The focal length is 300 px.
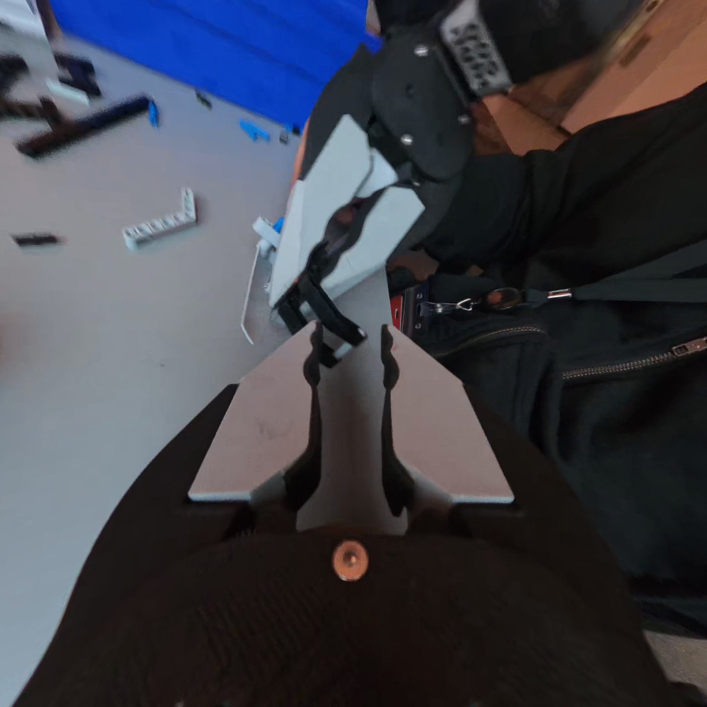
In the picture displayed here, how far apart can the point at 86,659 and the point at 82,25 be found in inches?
16.83

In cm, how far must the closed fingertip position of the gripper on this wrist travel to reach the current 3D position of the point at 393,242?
5.8

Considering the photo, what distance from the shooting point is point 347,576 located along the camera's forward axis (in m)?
0.051

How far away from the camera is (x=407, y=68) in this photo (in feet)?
0.497

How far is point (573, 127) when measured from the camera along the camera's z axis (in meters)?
4.416

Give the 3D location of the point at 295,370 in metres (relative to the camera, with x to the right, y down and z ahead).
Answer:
(-0.020, 0.006, 0.100)

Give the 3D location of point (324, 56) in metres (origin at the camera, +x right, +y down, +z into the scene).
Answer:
(-0.027, -0.279, 0.279)

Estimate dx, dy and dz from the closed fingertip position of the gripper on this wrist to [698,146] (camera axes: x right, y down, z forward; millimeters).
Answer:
(270, -147, 80)

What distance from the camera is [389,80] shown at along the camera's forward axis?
0.149 m

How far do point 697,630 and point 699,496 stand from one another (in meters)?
0.091

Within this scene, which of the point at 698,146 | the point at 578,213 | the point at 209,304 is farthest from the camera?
the point at 578,213

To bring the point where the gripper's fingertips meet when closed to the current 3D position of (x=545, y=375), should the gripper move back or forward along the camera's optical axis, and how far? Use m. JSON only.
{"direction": "forward", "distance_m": 0.052}

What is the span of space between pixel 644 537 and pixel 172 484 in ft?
0.902

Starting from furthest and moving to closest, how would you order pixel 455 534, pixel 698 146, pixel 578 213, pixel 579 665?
pixel 578 213, pixel 698 146, pixel 455 534, pixel 579 665

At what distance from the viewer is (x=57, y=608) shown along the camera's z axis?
0.105 m

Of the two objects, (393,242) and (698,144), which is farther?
(698,144)

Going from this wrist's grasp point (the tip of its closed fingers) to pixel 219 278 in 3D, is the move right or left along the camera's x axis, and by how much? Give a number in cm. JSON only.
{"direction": "left", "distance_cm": 8.9}

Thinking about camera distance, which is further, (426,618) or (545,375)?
(545,375)

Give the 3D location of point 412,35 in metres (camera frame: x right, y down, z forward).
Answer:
(0.030, -0.161, 0.150)

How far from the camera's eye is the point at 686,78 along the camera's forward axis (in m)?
3.473

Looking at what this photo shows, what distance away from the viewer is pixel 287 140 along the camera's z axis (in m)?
0.309

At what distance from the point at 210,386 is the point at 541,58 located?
0.211m

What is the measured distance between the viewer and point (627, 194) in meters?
0.260

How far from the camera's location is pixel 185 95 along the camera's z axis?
0.926 feet

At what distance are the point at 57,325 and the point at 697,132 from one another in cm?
46.3

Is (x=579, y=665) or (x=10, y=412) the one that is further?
(x=10, y=412)

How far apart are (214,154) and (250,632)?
320mm
